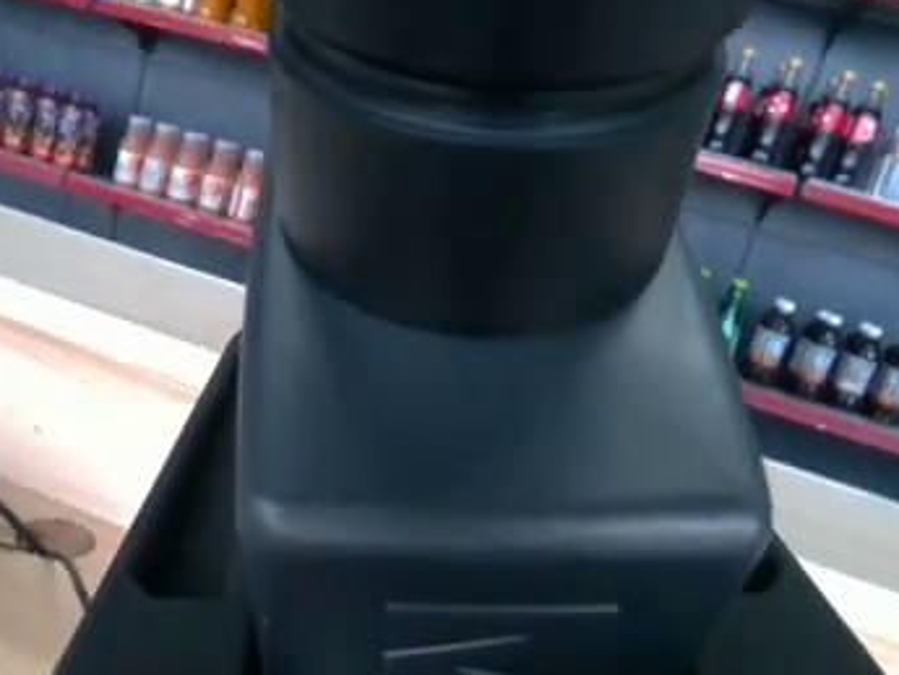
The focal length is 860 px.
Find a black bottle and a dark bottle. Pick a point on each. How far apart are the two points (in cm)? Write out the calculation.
Black bottle: at (856, 360), depth ≈ 154.6 cm
Dark bottle: at (775, 102), depth ≈ 155.9 cm
Offset in the image plane ≈ 49.3 cm
Depth offset = 155.9 - 154.6 = 1.3 cm
Distance = √(offset in the image plane² + depth offset²) = √(49.3² + 1.3²) = 49.3 cm
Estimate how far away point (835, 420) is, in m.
1.55
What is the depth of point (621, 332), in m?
0.07
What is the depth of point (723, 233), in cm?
176.4
